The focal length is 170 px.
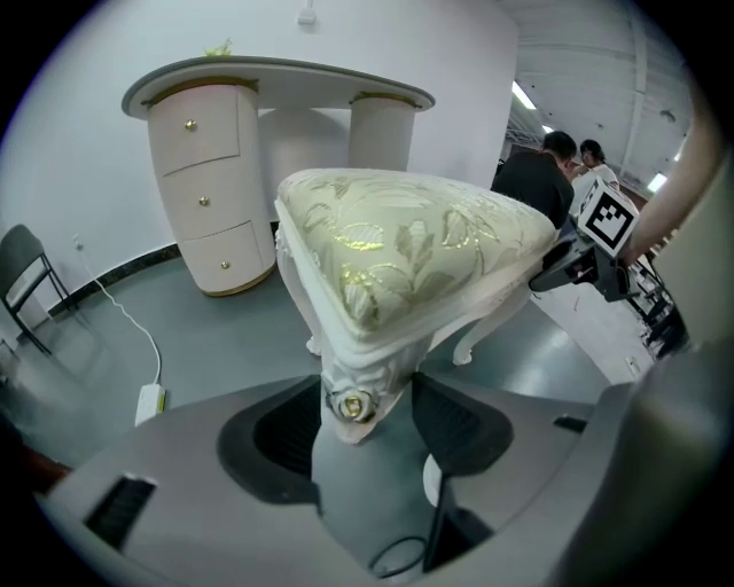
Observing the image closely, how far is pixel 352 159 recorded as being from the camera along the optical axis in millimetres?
643

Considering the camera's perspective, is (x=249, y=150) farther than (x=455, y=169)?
No

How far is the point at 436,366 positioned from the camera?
43.7 centimetres

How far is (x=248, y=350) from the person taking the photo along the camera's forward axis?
17.21 inches

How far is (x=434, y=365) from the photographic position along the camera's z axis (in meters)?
0.440

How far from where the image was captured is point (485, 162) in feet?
3.942

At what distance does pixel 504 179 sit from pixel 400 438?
3.649 ft

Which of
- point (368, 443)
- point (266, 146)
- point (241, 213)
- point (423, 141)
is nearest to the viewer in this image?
point (368, 443)

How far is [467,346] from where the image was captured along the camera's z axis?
0.389 meters

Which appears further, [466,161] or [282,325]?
[466,161]

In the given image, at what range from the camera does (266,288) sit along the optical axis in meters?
0.625

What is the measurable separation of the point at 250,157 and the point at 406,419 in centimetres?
85.7

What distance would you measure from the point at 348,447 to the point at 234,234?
0.675 m

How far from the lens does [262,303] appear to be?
57.0 centimetres

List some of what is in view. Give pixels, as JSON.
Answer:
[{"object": "white dressing table", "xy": [275, 79]}, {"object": "folding chair", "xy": [29, 287]}, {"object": "gold rosette", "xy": [350, 404]}]

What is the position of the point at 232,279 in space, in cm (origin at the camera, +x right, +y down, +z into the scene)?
(-49.9, -5.8, 54.1)

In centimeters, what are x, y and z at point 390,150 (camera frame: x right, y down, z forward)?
(9.1, -58.0, 57.3)

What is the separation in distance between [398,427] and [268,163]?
121.2cm
